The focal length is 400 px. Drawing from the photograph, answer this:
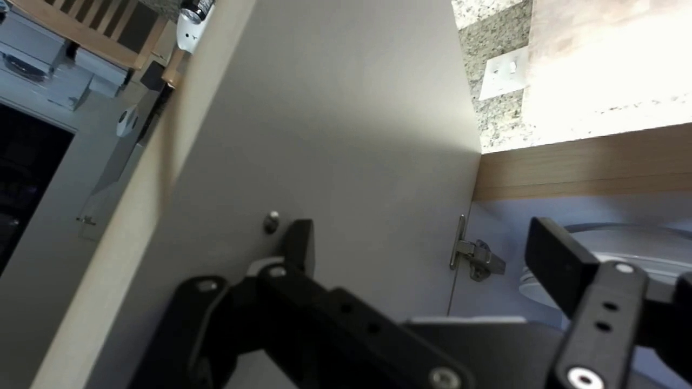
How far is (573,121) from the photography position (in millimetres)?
724

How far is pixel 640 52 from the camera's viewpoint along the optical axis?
65.6 centimetres

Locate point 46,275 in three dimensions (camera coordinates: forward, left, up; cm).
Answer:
(343.9, 261.6, -70.0)

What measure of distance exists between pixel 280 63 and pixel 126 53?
1649mm

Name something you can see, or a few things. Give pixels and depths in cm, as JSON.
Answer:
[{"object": "hinge", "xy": [479, 259], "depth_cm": 44.1}]

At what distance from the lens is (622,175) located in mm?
357

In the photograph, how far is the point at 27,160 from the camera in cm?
364.7

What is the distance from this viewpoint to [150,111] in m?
2.379

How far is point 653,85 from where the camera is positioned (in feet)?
2.062

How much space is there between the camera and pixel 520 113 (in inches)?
33.03

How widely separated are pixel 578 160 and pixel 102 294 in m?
0.418

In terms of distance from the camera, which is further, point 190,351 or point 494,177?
point 494,177

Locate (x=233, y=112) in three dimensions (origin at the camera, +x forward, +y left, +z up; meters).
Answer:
(0.119, 0.035, 0.025)

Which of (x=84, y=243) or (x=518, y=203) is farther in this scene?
(x=84, y=243)

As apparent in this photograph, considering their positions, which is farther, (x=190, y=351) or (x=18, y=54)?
(x=18, y=54)

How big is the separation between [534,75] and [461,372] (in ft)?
2.812

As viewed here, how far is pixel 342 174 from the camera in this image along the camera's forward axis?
18.2 cm

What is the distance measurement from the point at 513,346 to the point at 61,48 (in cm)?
442.8
